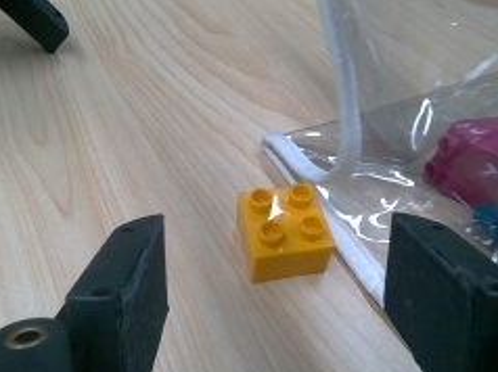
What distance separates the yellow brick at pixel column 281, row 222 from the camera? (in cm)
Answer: 17.6
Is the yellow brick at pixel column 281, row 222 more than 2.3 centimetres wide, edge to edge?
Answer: yes
